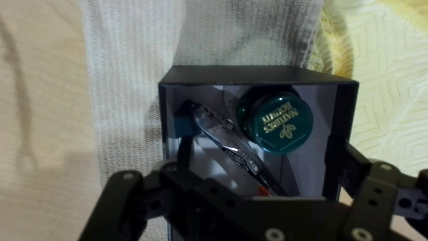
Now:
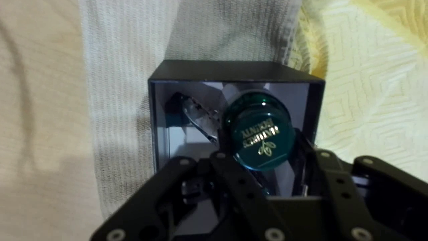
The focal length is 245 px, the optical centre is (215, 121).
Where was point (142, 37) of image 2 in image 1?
[150, 42]
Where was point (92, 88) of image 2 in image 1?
[96, 97]
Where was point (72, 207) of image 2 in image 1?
[77, 222]
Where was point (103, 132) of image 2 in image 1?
[109, 143]
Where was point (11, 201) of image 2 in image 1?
[14, 215]
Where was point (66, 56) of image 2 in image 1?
[69, 64]
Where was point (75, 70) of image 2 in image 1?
[79, 78]
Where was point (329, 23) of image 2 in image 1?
[353, 24]
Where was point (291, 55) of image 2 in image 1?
[311, 58]
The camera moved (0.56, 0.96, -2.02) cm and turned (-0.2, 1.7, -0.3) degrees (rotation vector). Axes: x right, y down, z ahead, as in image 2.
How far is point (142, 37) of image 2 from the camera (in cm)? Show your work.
In image 1: (150, 42)
Lens distortion: small
Corrected for the turn = (150, 42) rotated by (0.2, -1.7, 0.3) degrees = (142, 40)
Shift in y = 40 - 37 = 3 px, too small to triangulate
Depth ≈ 24.8 cm
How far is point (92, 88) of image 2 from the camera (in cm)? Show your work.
In image 1: (96, 97)
Lens distortion: small
Corrected for the turn = (96, 97) rotated by (0.2, -1.7, 0.3) degrees = (87, 95)
Shift in y = 95 - 88 = 7 px, too small to triangulate
Depth ≈ 25.7 cm
